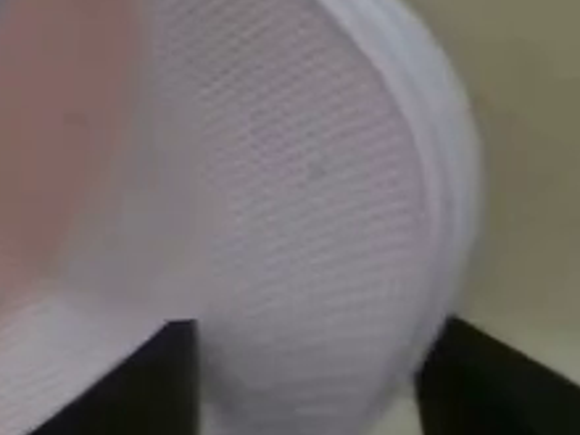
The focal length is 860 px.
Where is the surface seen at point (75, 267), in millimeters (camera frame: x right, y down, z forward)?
(-29, 7, 112)

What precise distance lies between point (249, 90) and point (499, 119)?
3.6 cm

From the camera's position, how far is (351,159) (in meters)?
0.090

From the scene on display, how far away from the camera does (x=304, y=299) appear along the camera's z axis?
97 mm

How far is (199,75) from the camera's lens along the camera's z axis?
3.75 inches

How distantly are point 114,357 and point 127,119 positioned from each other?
3.3 centimetres

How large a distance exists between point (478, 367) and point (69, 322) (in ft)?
0.180

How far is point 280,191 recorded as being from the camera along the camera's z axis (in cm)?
9.5

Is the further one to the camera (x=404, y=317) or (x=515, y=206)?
(x=515, y=206)

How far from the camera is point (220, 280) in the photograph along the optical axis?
0.337 feet

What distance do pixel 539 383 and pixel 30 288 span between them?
66mm

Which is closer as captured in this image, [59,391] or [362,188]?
[362,188]

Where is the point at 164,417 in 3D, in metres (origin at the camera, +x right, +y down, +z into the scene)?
(-0.012, 0.018, 0.078)

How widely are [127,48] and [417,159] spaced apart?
0.117 ft

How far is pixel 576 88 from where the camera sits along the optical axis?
107 mm

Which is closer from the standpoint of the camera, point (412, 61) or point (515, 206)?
point (412, 61)

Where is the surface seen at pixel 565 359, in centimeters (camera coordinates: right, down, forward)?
(3.7, 1.9, 11.7)

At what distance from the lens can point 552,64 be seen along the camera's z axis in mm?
107

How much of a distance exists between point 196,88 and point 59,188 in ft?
0.079

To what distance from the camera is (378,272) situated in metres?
0.092

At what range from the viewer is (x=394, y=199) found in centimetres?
8.9
